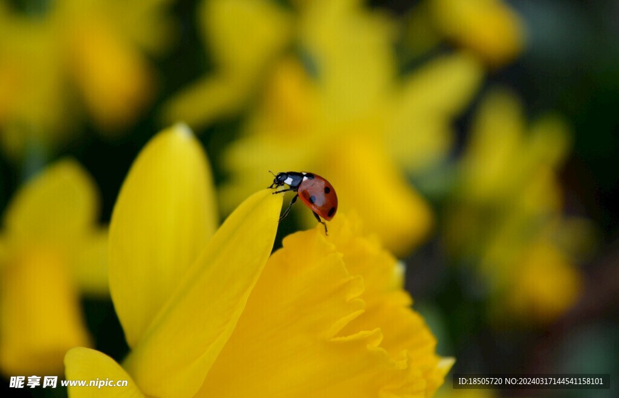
Query: I'm curious how long the yellow petal at pixel (159,226) is. (in centimeters)
Result: 2.6
Query: how wide the yellow petal at pixel (159,226) is? (in centimeters)
Result: 1.1
Query: Tell me which of the yellow petal at pixel (159,226) and the yellow daffodil at pixel (355,136) is more distant from the lens.
Result: yellow daffodil
